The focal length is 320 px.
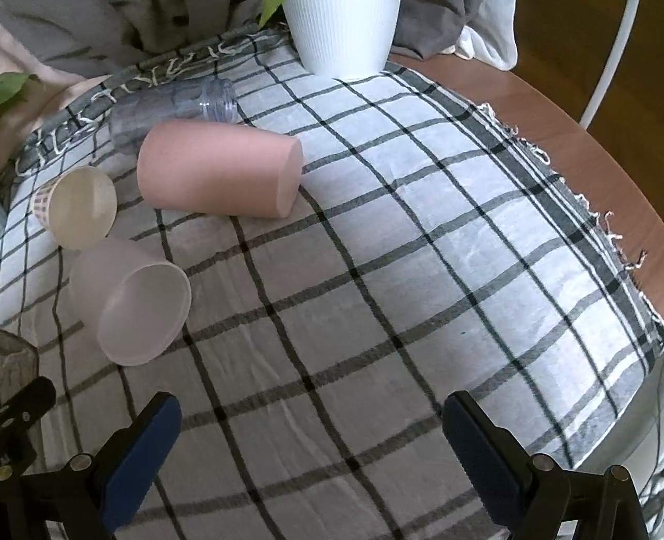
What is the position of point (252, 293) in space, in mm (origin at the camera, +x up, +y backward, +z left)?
(-15, -203, 51)

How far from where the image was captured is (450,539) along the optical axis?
12.5 centimetres

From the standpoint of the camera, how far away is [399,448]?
0.155m

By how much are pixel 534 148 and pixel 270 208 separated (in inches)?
10.72

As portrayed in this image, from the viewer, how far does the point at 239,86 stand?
0.339 m

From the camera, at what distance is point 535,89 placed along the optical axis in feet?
1.186

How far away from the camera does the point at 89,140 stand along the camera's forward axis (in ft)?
1.061

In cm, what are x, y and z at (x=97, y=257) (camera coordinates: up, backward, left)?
(1.1, -15.1, 13.6)

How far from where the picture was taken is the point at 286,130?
0.937ft

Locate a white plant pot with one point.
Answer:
(340, 13)

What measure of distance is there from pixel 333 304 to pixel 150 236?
0.159 meters

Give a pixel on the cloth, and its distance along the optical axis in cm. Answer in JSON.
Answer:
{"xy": [385, 283], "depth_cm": 20.4}

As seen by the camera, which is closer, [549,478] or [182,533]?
[549,478]

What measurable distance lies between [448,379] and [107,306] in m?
0.192

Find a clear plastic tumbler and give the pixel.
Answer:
[174, 109]

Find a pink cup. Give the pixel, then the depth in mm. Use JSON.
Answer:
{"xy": [218, 174], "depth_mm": 190}

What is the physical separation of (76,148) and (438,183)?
459mm

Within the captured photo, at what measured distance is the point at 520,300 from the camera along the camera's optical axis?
0.194m

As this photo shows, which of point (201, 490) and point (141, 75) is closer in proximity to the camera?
point (201, 490)

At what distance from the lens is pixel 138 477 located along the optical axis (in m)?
0.062

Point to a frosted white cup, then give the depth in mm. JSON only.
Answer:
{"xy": [132, 304], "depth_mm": 161}

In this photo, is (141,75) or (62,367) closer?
(62,367)
